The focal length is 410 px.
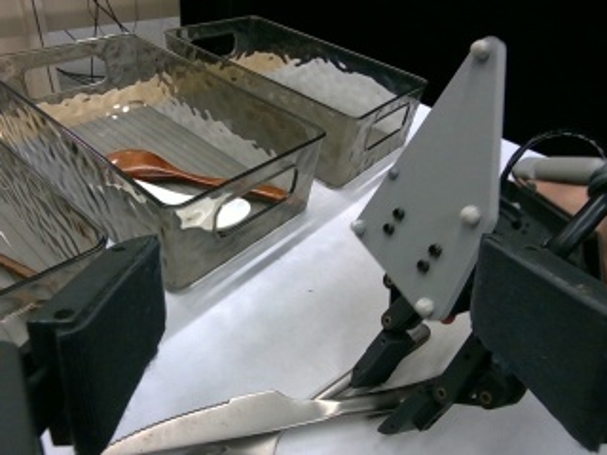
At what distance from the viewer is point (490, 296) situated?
93 millimetres

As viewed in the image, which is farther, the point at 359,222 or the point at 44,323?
the point at 359,222

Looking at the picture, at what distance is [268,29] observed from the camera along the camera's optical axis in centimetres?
54.5

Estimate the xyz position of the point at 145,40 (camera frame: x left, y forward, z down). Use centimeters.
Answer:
(16.3, 41.6, -19.3)

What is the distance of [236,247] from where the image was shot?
0.991 feet

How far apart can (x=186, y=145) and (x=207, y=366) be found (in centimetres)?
24.7

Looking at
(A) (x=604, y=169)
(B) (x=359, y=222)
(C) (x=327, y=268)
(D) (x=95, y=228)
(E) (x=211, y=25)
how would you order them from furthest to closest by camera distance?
(E) (x=211, y=25), (C) (x=327, y=268), (D) (x=95, y=228), (B) (x=359, y=222), (A) (x=604, y=169)

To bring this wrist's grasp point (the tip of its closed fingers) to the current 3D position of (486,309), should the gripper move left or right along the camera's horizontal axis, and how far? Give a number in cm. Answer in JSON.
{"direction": "right", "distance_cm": 3.7}

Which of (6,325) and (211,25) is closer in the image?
(6,325)

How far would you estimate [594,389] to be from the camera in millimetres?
69

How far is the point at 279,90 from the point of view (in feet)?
1.267

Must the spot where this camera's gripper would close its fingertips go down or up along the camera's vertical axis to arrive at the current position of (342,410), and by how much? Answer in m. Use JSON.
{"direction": "down", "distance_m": 0.093}

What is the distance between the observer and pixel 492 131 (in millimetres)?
133

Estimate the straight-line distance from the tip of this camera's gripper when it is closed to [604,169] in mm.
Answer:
104

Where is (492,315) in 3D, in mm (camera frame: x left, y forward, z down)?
(-42, 93, 20)

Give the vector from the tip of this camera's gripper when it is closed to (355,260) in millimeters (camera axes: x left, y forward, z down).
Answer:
(-37, 218, 19)

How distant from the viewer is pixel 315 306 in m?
0.290

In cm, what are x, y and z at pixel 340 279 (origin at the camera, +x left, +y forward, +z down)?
(-2.8, 31.3, 3.9)

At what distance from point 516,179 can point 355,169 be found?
0.233m

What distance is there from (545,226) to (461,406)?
138mm

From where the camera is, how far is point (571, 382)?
73 millimetres

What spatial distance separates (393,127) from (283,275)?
0.218m

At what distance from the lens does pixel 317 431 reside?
225mm

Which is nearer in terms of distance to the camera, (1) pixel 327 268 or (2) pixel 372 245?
(2) pixel 372 245

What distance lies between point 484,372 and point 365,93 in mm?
388

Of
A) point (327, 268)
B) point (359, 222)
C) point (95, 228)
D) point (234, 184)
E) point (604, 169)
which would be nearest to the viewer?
point (604, 169)

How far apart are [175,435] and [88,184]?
17.8 centimetres
